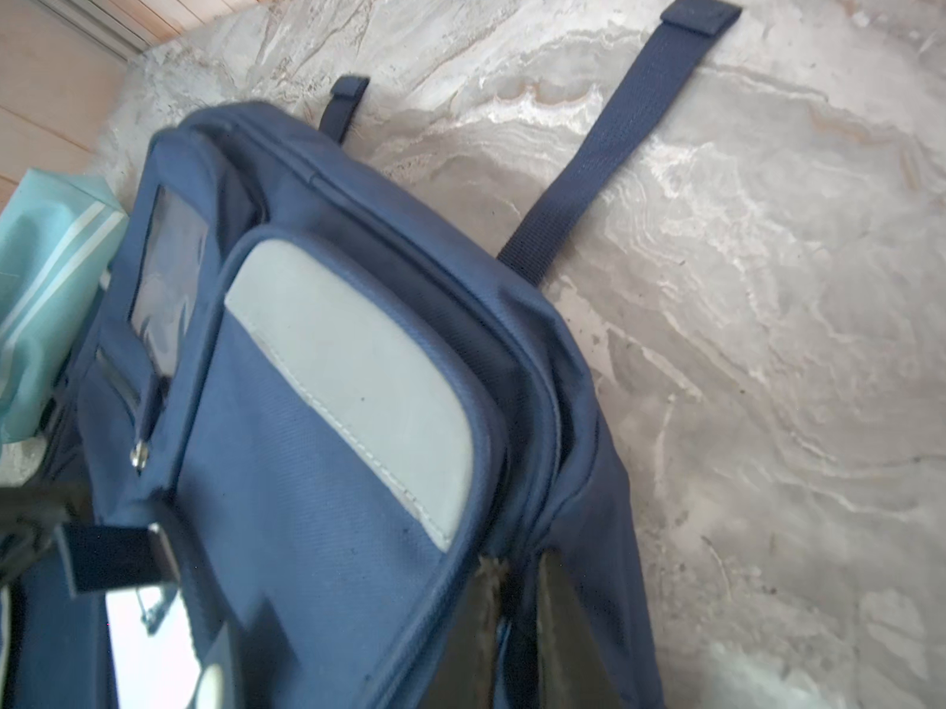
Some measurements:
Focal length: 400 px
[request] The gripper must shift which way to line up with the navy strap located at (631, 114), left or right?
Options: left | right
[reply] right
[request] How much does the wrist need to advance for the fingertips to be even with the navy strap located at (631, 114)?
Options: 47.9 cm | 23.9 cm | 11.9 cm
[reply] 11.9 cm
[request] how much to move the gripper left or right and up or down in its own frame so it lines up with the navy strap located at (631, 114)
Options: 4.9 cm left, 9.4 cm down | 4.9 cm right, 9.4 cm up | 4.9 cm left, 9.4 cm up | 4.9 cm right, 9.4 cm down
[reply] 4.9 cm right, 9.4 cm up
